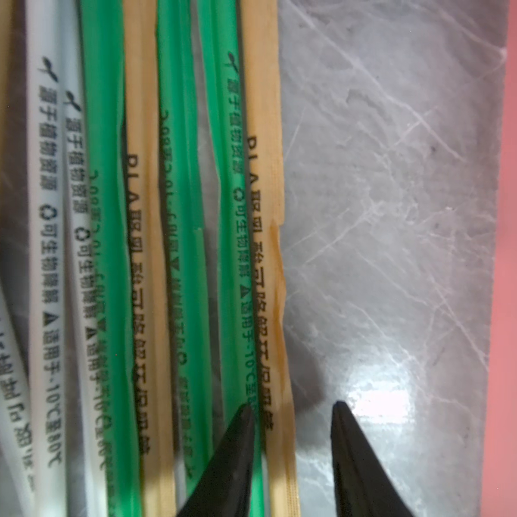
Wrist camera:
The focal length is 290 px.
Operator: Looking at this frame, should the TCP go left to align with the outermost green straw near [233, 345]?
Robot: yes
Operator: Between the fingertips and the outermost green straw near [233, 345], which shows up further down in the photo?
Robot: the fingertips
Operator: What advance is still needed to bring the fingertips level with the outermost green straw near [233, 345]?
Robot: 1.0 cm
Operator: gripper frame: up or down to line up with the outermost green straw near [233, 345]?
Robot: up
